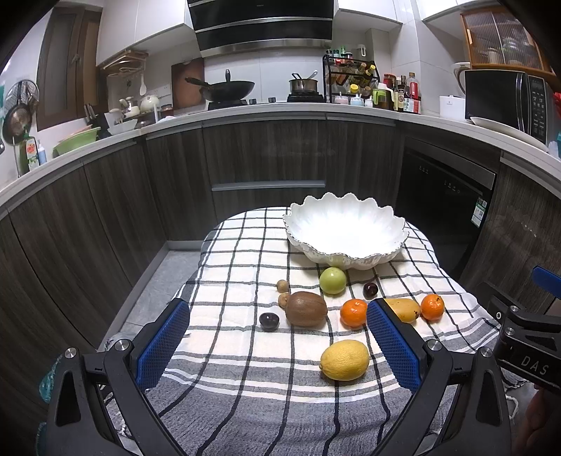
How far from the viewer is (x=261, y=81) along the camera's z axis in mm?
1197

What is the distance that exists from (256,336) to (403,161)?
102.6 cm

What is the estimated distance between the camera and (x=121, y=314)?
79.3cm

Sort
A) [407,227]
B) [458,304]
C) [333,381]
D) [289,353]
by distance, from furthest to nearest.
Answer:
[407,227] → [458,304] → [289,353] → [333,381]

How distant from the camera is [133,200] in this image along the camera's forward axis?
3.012ft

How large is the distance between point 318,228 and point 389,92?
107.8 cm

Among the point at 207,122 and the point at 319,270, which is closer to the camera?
the point at 319,270

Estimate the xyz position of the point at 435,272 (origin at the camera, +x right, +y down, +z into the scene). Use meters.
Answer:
(0.350, 0.075, 0.383)

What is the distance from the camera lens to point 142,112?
1157 millimetres

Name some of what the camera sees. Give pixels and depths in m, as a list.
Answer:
- grey floor (157, 287): 1.041 m
- kiwi (305, 308): 0.294 m
- lemon (345, 359): 0.212 m
- green apple (332, 280): 0.353 m
- wok (228, 87): 0.923 m
- white scalloped bowl (345, 229): 0.542 m

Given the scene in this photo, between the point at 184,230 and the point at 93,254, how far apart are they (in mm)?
625

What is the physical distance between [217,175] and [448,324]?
1087 millimetres

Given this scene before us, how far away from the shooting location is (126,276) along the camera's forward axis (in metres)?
0.87

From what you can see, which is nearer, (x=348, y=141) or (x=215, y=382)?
(x=215, y=382)

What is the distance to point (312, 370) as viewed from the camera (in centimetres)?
24.7

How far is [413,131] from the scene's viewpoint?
740mm

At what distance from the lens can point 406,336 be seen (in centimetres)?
7.0

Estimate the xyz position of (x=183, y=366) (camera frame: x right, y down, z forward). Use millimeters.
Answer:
(-136, 183, 249)
